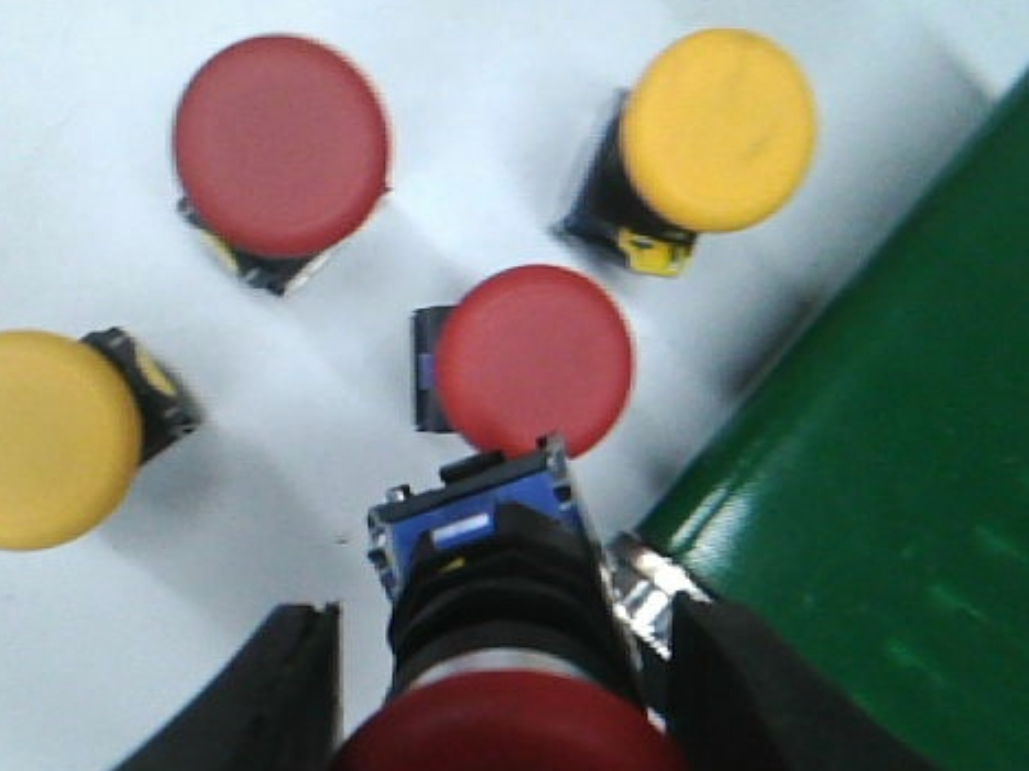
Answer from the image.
If you slide a sheet of paper up over the printed photo from its bottom edge, which of the yellow button seen at (23,424) or the red button seen at (283,126) gets hidden first?
[A] the red button [B] the yellow button

[B]

In a mirror-image copy of the picture, is the yellow button seen at (23,424) farther left than the red button seen at (283,126)?
[A] no [B] yes

[A]

In standard pixel coordinates, does the red button seen at (283,126) have a larger x-coordinate than the yellow button seen at (23,424)?
[A] yes [B] no

[A]

If y grows downward from the top of the photo, does the red button seen at (283,126) have a smaller y than the yellow button seen at (23,424)?
[A] no [B] yes

[B]

